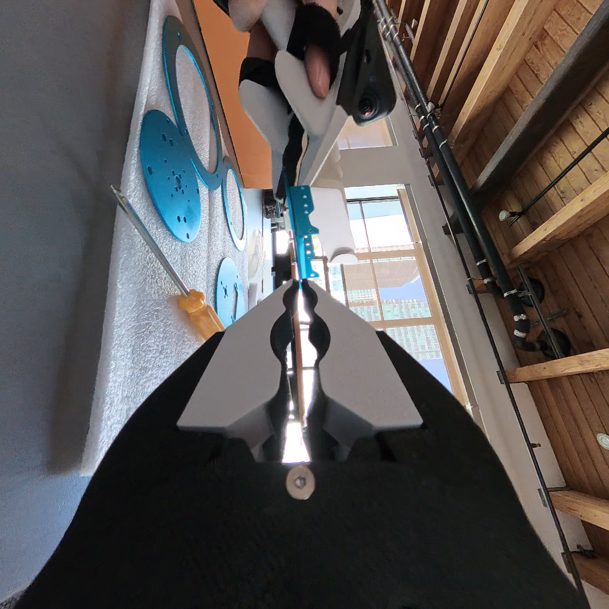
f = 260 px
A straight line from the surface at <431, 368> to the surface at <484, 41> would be 428 cm long.
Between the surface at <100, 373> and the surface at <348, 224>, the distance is 53 cm.
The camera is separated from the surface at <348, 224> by 56 cm.
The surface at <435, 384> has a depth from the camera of 7 cm.
